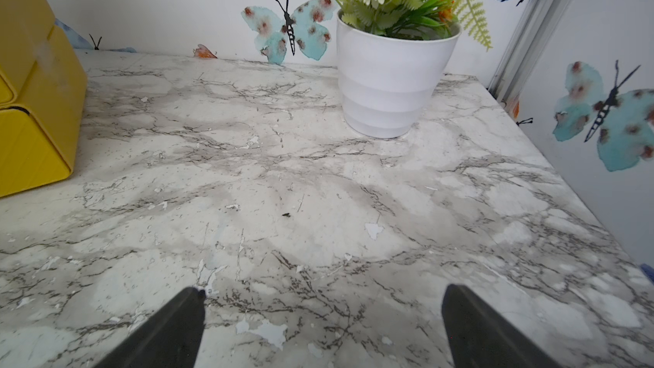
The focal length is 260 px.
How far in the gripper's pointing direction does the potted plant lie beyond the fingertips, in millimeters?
196 millimeters
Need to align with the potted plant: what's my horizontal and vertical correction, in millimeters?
79 millimeters right, then 95 millimeters up
